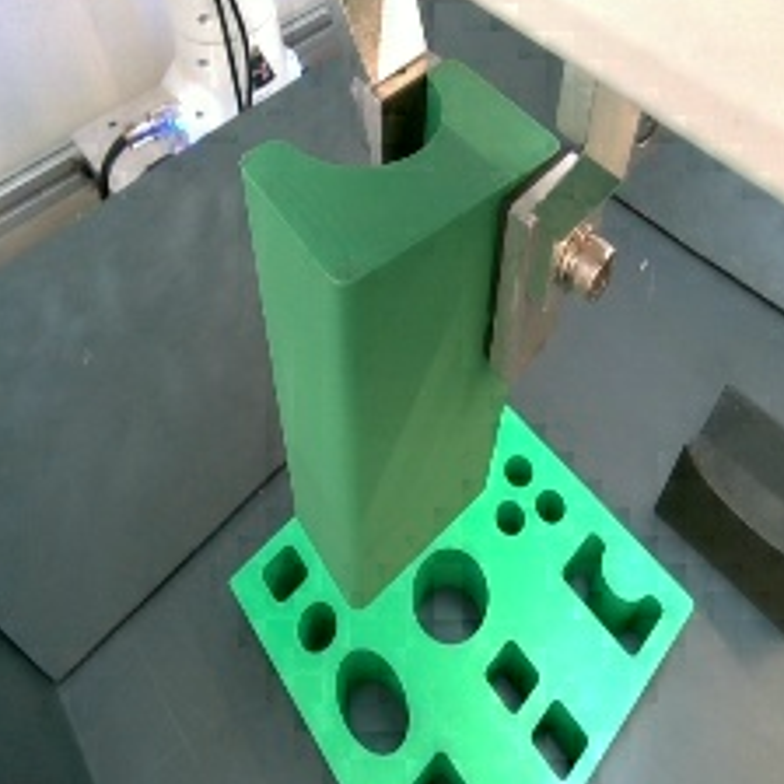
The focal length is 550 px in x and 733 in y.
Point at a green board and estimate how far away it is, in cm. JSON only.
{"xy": [488, 722], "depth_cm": 33.9}
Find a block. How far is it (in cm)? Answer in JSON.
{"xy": [376, 285], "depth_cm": 10.8}
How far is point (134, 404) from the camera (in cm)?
52.4
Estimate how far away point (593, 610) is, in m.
0.409
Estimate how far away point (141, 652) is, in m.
0.413
